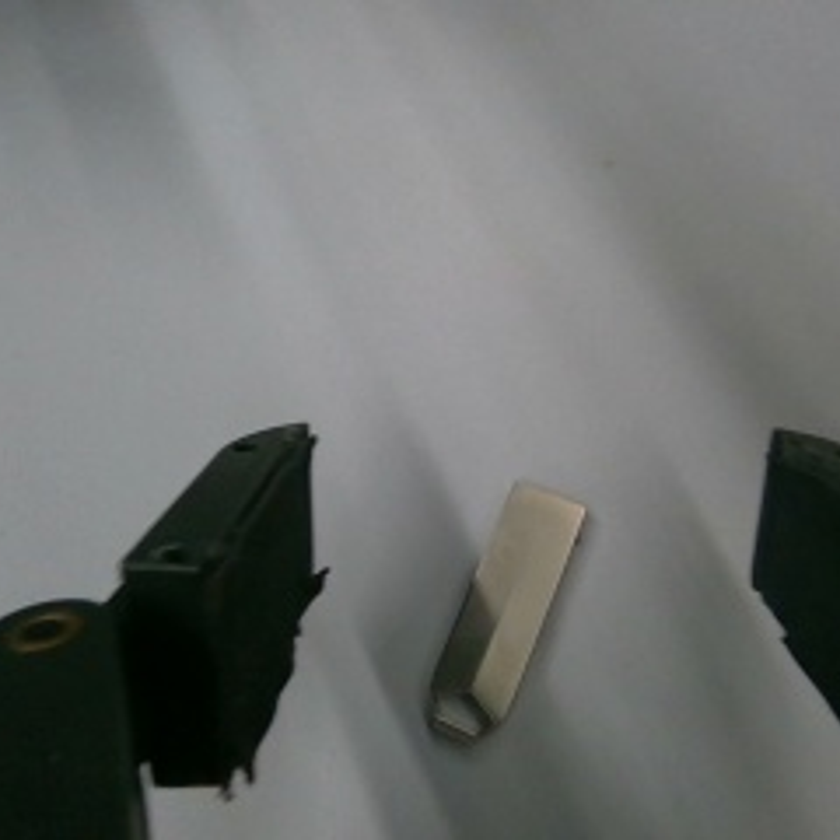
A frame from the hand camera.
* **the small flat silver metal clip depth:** 11.4 centimeters
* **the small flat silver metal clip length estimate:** 3.9 centimeters
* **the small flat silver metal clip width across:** 1.1 centimeters
